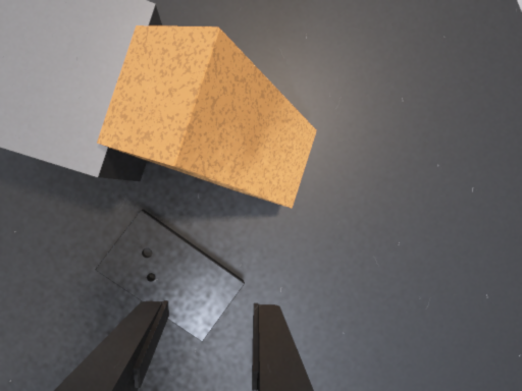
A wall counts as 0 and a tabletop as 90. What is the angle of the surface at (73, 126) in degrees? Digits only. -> 90
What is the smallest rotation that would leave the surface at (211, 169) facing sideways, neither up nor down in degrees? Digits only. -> 37
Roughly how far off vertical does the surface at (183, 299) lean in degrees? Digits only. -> 90
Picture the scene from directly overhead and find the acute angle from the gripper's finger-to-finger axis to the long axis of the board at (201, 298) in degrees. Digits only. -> 35
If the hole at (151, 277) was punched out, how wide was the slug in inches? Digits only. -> 0.2
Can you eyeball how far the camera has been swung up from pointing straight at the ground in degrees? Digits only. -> 8
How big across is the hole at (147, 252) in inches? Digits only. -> 0.3
